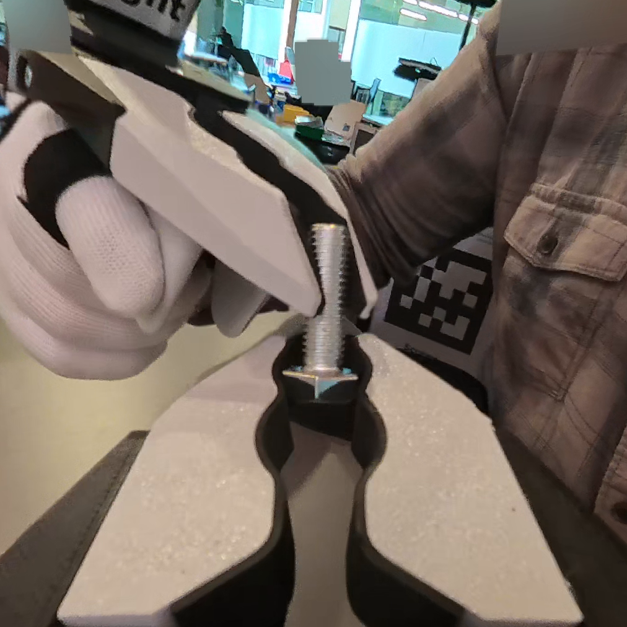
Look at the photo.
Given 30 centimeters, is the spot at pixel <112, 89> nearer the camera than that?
Yep.

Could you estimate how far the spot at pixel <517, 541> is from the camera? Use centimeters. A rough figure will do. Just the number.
7

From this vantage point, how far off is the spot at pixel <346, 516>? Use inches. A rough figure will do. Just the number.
11

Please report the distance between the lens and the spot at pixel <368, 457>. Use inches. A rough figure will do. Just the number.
4

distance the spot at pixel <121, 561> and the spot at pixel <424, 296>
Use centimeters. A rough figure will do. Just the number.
75

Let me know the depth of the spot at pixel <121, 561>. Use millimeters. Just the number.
65

